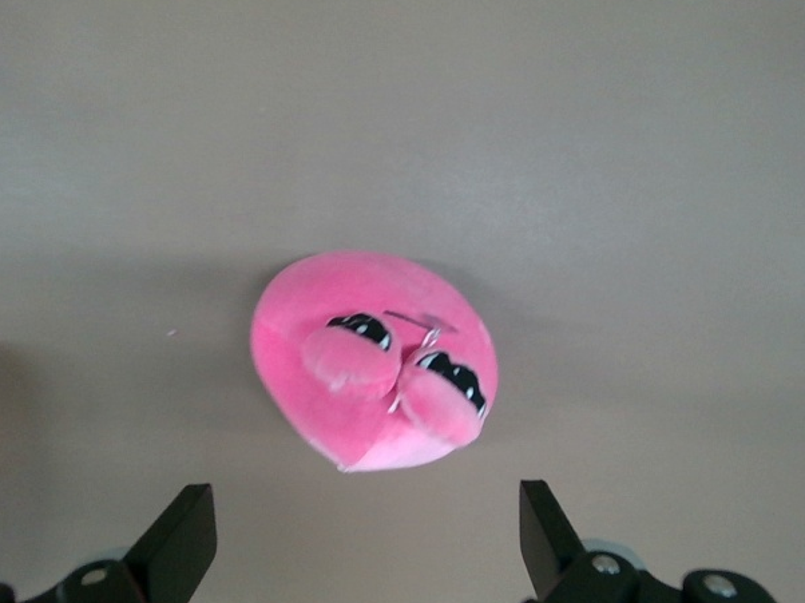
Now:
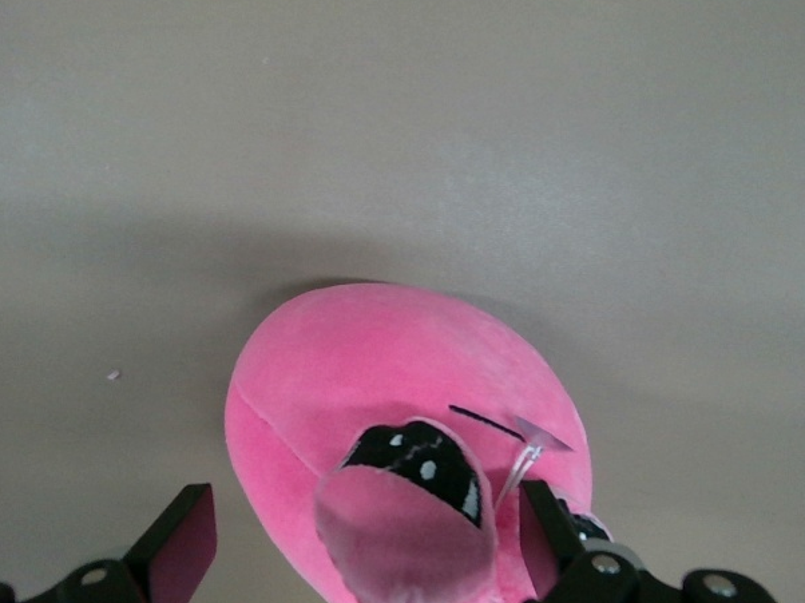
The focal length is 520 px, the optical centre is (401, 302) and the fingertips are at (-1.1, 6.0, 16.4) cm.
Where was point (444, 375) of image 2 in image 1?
[382, 294]
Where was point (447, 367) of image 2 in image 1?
[384, 290]
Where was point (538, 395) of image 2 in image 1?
[447, 309]
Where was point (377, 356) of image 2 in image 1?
[341, 286]
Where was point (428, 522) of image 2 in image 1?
[358, 348]
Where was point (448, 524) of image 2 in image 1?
[369, 349]
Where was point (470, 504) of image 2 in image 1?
[383, 343]
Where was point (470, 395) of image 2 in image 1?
[397, 305]
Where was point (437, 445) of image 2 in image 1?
[369, 321]
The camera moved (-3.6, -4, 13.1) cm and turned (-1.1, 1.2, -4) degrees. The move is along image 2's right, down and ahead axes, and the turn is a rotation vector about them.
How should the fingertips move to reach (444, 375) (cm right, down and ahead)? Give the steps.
In image 1: (382, 294)
Lens distortion: small
Without the rotation = (382, 294) rotated by (1.1, -1.2, 4) degrees = (372, 282)
Disparity in y = 282 − 375 = -93 px
Pixels from centre = 282 − 302 = -20 px
Depth = (focal length × move down − pixels from centre × move ahead) / disparity = (520 × (-4) − (-20) × 13.1) / (-93) = (-2080 − (-262)) / (-93) = -1818 / (-93) = 19.5 cm
Right of the camera = (x − centre x) × depth / focal length = (444 − 401) × 19.5 / 520 = 1.6 cm
Down from the camera = (y − centre y) × depth / focal length = (375 − 302) × 19.5 / 520 = 2.7 cm
From the fingertips = (right, down, depth) − fingertips = (1.6, 2.7, 19.5) − (-1.1, 6.0, 16.4) = (2.7, -3.3, 3.1) cm
Between the fingers? no
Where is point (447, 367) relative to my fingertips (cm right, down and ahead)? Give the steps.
In image 1: (384, 290)
Lens distortion: small
Without the rotation = (384, 290) rotated by (1.1, -1.2, 4) degrees = (374, 278)
Disparity in y = 278 − 367 = -89 px
Pixels from centre = 278 − 302 = -24 px
Depth = (focal length × move down − pixels from centre × move ahead) / disparity = (520 × (-4) − (-24) × 13.1) / (-89) = (-2080 − (-314.4)) / (-89) = -1765.6 / (-89) = 19.8 cm
Right of the camera = (x − centre x) × depth / focal length = (447 − 401) × 19.8 / 520 = 1.8 cm
Down from the camera = (y − centre y) × depth / focal length = (367 − 302) × 19.8 / 520 = 2.5 cm
From the fingertips = (right, down, depth) − fingertips = (1.8, 2.5, 19.8) − (-1.1, 6.0, 16.4) = (2.9, -3.5, 3.4) cm
Between the fingers? no
